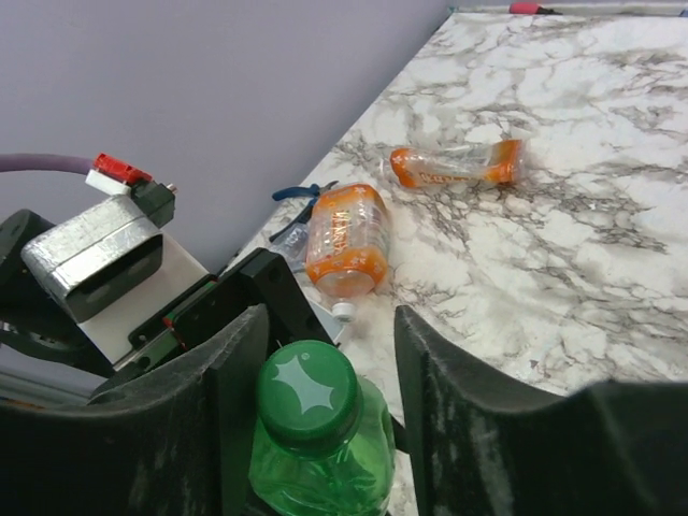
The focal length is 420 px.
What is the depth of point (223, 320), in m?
0.205
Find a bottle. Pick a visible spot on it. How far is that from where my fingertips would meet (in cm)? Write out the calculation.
Where the fingertips would meet: at (330, 316), depth: about 14.9 cm
Bottle: at (347, 253), depth: about 54.2 cm
Forward = object depth - fingertip depth = 54.2 - 14.9 = 39.3 cm
Right of the fingertips: about 0.6 cm
Down from the fingertips: about -3.0 cm
Distance = sqrt(forward^2 + right^2 + down^2) = sqrt(39.3^2 + 0.6^2 + (-3.0)^2) = 39.4 cm
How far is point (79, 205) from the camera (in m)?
0.627
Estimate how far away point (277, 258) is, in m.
0.209
